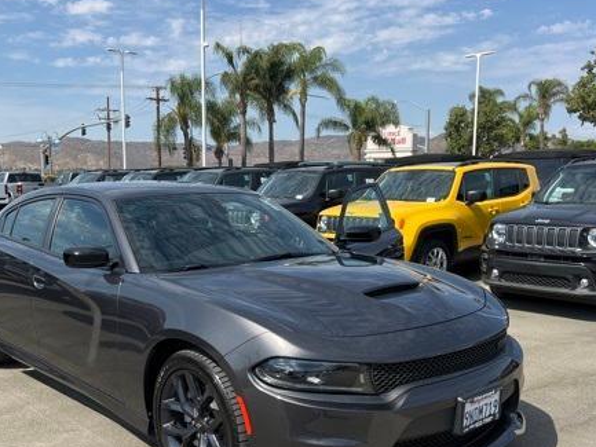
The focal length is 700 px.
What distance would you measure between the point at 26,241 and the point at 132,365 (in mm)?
1838

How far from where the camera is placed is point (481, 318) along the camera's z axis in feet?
11.5

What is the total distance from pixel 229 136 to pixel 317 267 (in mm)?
40958

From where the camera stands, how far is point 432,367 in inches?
121

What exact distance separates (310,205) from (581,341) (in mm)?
6675

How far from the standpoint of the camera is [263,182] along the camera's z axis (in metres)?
14.9

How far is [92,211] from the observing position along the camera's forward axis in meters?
4.38

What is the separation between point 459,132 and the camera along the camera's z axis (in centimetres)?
6168

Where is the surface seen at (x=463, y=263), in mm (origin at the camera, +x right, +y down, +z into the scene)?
(2346, 575, 10181)

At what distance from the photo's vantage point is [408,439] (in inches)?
115

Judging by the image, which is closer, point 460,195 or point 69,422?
point 69,422

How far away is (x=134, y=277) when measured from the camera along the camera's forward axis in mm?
3779

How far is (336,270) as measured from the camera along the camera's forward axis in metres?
3.92

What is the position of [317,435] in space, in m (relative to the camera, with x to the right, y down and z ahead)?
(0.08, 0.87, 2.84)

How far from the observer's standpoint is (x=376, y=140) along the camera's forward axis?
49460 mm

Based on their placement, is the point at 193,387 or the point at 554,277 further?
the point at 554,277

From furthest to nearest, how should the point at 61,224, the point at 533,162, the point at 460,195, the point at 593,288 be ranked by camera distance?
the point at 533,162
the point at 460,195
the point at 593,288
the point at 61,224

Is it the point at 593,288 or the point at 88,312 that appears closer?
the point at 88,312

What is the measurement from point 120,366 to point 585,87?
4028cm

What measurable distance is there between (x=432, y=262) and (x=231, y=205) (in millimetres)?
5490

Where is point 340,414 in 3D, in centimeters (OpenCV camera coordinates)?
(17, 78, 284)

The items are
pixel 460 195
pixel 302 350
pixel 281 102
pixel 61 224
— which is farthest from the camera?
pixel 281 102

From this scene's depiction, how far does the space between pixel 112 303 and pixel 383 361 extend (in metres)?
1.62
